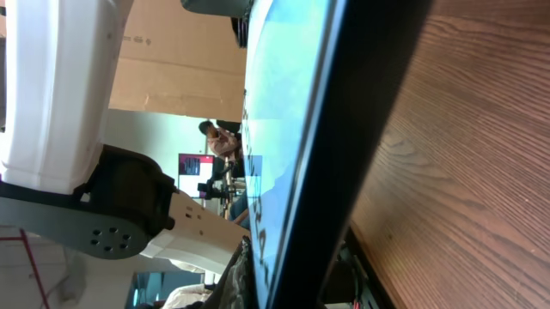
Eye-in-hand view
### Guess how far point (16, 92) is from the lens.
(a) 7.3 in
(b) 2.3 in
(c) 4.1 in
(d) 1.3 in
a

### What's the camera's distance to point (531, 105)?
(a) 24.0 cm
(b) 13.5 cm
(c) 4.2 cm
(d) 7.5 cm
a

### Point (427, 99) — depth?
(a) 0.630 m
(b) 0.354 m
b

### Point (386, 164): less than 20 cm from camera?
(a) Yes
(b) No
b

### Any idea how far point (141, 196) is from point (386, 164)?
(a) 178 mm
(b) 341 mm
b

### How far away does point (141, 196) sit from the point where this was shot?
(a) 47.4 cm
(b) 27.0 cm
b

